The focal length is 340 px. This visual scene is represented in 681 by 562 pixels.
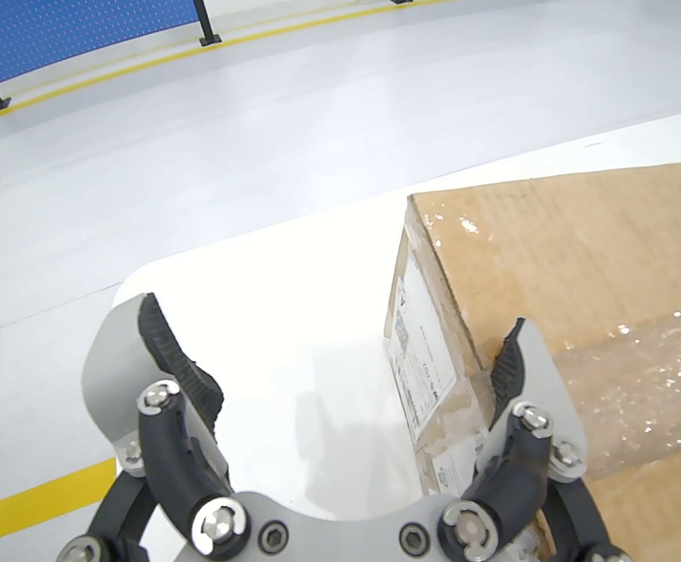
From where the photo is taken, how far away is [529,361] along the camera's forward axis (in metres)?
0.096

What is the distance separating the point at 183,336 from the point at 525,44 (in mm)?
2578

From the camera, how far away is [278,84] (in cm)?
188.3

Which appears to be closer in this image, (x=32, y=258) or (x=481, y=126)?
(x=32, y=258)

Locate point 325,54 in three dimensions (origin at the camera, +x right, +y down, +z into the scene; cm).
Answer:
(-9.0, -135.4, 204.6)

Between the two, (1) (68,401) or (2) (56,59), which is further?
(2) (56,59)

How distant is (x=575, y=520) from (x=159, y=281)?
0.374 m

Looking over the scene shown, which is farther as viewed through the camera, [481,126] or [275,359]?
[481,126]

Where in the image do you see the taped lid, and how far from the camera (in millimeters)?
(659, 347), 128 millimeters

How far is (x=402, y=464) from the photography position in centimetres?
24.4

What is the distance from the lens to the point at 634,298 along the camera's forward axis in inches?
5.44

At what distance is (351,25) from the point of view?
7.428 ft

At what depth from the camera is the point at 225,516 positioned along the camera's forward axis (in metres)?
0.055

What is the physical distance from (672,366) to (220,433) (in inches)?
11.22

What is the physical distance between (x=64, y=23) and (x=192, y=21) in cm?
74.9

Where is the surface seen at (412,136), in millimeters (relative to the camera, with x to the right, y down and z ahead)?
(329, -657, 1556)

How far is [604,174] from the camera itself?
7.02 inches

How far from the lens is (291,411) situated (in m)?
0.270
